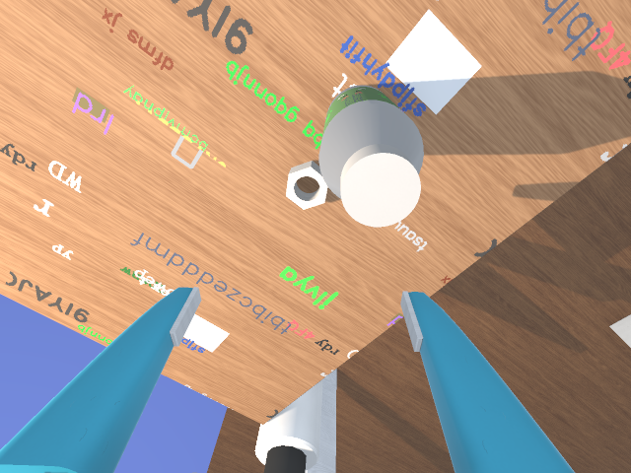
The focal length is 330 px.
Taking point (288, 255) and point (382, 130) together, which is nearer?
point (382, 130)

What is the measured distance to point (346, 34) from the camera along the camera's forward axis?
0.221 m

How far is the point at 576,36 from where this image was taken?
0.702 feet

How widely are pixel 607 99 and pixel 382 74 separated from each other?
0.160 meters

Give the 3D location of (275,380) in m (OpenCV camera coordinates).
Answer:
(-0.050, 0.179, 0.405)

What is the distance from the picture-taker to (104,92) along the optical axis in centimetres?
24.9

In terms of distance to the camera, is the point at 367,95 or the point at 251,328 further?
the point at 251,328

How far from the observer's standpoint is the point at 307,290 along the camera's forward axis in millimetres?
332

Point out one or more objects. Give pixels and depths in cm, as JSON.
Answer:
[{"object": "bottle", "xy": [376, 168], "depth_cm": 11.9}, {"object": "nut", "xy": [304, 196], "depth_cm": 27.2}]

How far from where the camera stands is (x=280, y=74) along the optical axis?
23.6 cm

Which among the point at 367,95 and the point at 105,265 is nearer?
the point at 367,95

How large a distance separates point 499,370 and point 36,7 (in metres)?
2.063

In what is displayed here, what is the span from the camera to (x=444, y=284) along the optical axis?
0.317 meters

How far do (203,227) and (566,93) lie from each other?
0.304m

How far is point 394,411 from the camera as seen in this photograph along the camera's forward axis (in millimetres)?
1932

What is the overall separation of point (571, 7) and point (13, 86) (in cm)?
39.8

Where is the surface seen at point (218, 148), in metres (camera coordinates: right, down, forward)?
(-0.079, -0.072, 0.265)

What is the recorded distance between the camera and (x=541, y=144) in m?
0.248
